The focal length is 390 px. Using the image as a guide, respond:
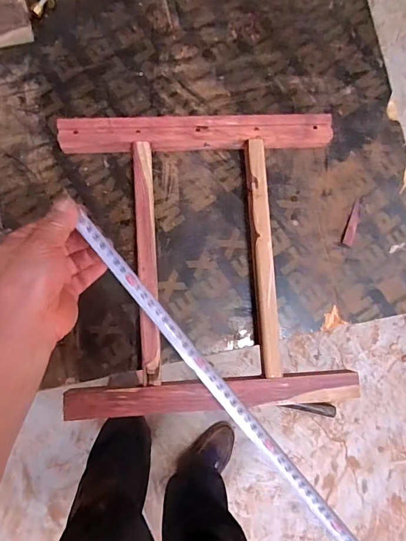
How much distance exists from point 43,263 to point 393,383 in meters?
1.183

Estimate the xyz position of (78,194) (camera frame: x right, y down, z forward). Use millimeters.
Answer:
(-151, -92, 480)

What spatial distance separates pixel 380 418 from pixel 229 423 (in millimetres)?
456

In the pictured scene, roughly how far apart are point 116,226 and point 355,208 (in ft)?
0.982

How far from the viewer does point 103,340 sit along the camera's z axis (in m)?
0.460

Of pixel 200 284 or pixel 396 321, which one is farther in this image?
pixel 396 321

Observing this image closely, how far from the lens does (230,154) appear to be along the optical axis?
1.637 feet

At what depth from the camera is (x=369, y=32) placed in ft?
1.729

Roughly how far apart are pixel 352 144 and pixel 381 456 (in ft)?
3.390

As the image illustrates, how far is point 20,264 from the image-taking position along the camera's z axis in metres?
0.309

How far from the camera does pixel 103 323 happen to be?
46.3cm

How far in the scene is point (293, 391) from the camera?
0.440 metres

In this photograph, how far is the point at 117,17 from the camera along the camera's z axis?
1.652 feet

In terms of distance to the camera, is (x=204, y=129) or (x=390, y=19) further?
(x=390, y=19)

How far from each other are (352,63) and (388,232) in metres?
0.229

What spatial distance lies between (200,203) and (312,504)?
1.120 ft

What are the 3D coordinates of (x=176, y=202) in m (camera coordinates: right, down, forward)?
(-0.033, -0.084, 0.488)

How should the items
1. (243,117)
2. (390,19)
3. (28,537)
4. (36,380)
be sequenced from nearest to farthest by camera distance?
(36,380)
(243,117)
(28,537)
(390,19)

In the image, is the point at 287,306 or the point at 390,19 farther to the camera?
the point at 390,19

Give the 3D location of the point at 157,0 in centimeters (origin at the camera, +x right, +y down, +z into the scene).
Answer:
(-5.9, -35.1, 51.4)

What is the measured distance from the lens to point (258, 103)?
50.4 cm

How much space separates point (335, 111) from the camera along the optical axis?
509 mm

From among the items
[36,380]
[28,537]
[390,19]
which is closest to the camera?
[36,380]
